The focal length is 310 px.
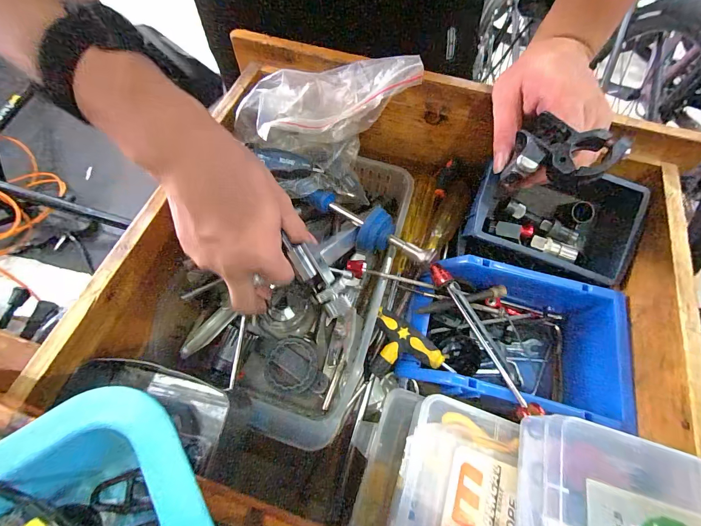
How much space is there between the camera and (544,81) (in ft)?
0.780

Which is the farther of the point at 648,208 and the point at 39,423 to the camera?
the point at 648,208

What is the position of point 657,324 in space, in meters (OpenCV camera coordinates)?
(0.239, 0.048, 0.242)

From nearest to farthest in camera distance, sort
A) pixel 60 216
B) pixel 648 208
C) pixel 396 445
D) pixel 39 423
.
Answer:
pixel 39 423 → pixel 396 445 → pixel 648 208 → pixel 60 216

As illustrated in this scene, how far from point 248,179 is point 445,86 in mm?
223

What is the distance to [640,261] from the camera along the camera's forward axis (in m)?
0.277

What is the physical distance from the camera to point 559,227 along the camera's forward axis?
1.028ft

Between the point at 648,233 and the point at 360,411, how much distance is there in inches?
12.05

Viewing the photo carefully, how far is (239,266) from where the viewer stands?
21.9cm

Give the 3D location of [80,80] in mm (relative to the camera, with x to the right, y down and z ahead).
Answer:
(-158, -107, 182)

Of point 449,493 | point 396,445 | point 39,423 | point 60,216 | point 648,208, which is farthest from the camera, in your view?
point 60,216

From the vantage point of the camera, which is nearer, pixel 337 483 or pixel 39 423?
pixel 39 423

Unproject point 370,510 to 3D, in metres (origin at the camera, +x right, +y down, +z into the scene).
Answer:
(0.015, 0.185, 0.233)

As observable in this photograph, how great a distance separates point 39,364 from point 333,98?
1.043 ft

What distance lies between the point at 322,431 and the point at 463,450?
11.8cm

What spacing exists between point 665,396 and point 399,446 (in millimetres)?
194

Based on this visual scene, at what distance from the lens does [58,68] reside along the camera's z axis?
0.180 m

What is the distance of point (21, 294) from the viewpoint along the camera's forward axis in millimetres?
543

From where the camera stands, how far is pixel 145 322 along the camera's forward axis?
0.279 m

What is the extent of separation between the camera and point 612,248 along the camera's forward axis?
0.974 feet

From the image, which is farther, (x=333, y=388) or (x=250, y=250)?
(x=333, y=388)

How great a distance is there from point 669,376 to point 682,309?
0.052 m

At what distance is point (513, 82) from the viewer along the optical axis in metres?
0.257
